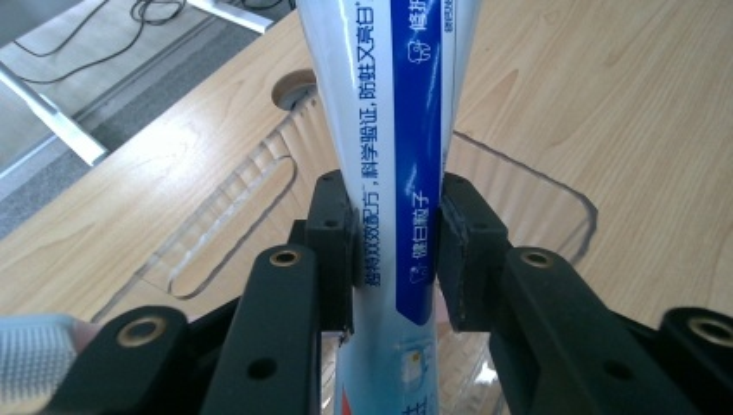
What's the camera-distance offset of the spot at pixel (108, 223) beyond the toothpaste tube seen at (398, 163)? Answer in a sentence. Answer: The additional distance from the camera to the spot at pixel (108, 223), beyond the toothpaste tube seen at (398, 163), is 0.163 m.
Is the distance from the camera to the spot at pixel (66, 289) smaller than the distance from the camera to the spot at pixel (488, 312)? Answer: No
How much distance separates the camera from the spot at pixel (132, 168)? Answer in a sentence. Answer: Along the camera's viewing axis, the spot at pixel (132, 168) is 0.273 m out.
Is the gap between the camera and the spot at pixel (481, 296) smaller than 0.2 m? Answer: Yes
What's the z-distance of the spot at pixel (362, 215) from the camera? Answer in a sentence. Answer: The scene depth at the spot at pixel (362, 215) is 0.089 m.
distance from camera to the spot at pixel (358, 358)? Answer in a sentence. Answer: The estimated depth of the spot at pixel (358, 358) from the camera is 0.089 m.
